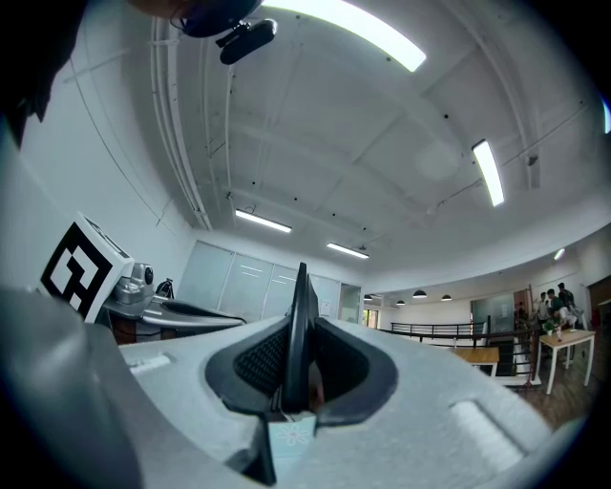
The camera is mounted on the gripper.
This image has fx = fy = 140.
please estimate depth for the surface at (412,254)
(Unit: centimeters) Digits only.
343.7
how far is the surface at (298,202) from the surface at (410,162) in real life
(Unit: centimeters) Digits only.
249.1
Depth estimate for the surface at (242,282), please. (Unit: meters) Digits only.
3.320
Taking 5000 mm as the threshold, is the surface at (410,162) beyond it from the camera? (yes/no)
No.
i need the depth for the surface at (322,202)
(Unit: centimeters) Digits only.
330.6
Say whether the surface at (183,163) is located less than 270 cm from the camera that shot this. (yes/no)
Yes.
